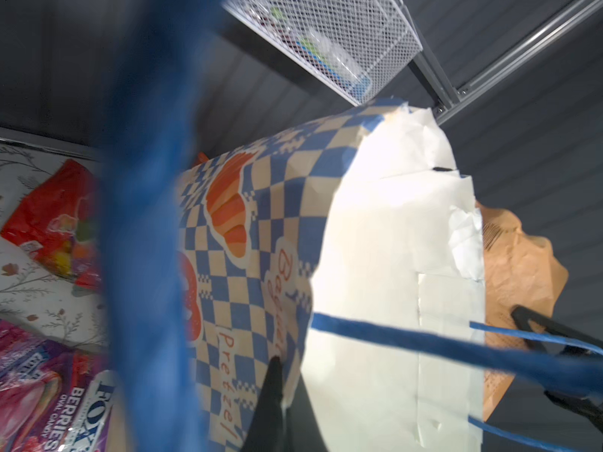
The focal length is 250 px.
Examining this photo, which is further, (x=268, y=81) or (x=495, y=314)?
(x=268, y=81)

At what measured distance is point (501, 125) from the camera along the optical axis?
0.630 metres

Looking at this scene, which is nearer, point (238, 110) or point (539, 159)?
point (238, 110)

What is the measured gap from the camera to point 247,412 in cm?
10.3

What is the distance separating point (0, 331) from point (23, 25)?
1.103 ft

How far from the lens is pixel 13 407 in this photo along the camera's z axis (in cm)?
23.9

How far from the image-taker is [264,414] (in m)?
0.066

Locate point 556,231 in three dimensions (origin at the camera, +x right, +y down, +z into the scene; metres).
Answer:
(0.519, 0.010, 0.561)

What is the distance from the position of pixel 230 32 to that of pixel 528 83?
65.0 centimetres

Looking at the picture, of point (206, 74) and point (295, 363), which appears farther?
point (206, 74)

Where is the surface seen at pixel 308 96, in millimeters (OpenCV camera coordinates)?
(12, -251, 527)

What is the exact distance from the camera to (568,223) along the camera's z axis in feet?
1.806

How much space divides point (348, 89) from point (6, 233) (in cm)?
48.4

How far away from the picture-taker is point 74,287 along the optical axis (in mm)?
331

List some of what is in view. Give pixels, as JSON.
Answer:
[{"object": "thin blue cord", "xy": [429, 344]}]

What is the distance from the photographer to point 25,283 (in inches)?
11.75

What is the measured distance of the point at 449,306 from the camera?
0.797 feet

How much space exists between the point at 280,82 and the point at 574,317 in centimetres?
71.2
